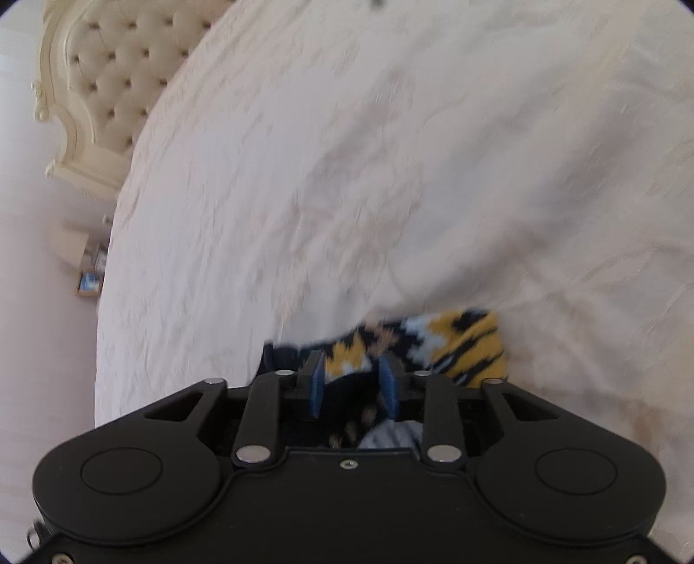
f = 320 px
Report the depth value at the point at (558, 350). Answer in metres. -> approx. 0.119 metres
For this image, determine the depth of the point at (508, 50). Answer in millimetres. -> approx. 165 millimetres
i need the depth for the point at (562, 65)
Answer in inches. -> approx. 5.3 inches
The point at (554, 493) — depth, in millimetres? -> approx. 40 millimetres
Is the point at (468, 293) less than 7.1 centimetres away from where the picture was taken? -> no
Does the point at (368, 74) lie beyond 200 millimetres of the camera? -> yes
